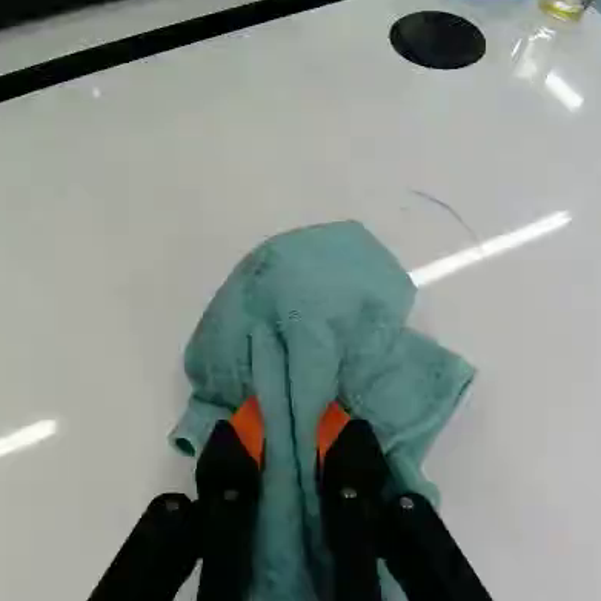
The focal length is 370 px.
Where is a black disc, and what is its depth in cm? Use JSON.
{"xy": [438, 40], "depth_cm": 34.3}
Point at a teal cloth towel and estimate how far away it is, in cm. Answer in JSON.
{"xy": [302, 329], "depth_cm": 14.8}
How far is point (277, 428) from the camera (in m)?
0.13
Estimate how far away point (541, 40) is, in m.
0.35
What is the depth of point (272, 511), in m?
0.12
